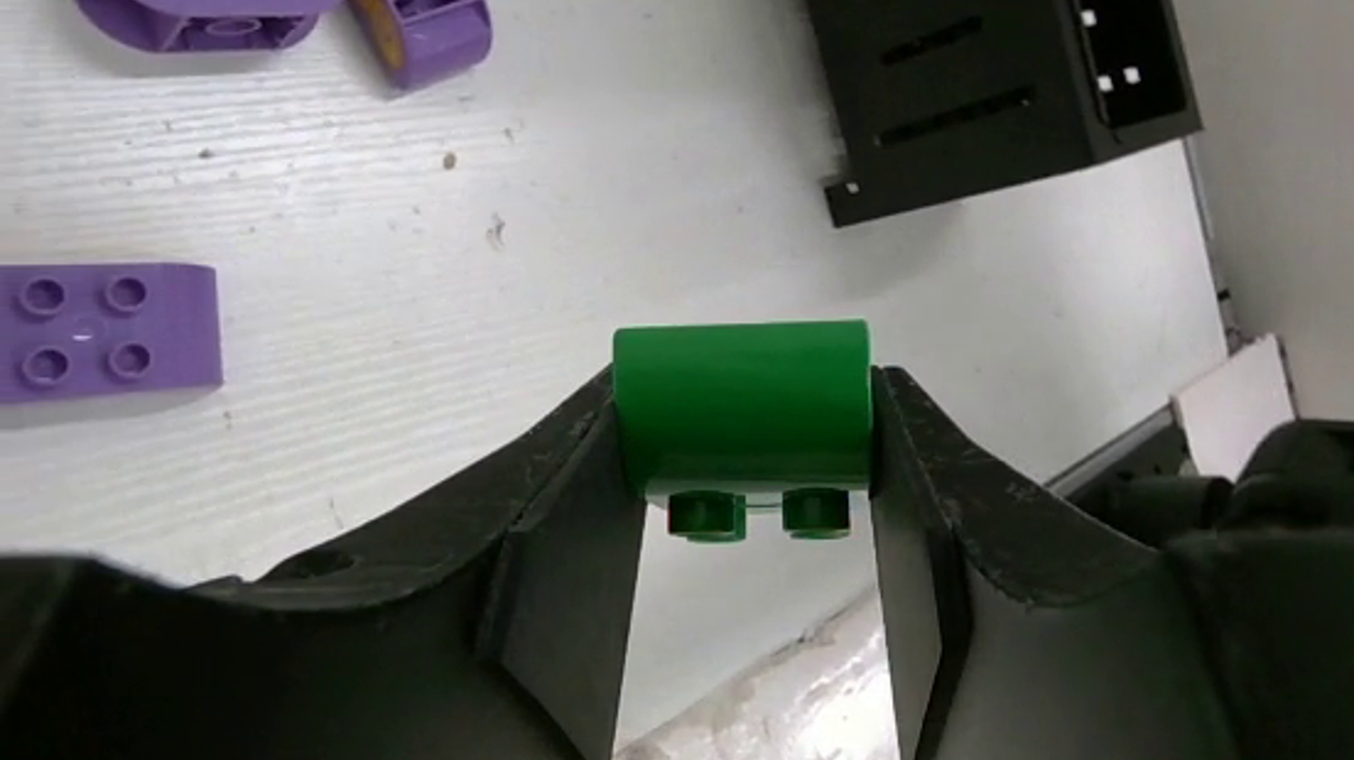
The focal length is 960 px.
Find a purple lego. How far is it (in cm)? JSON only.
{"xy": [84, 327], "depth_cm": 22.1}
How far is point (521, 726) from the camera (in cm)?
8.1
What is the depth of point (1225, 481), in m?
0.51
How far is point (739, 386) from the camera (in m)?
0.13
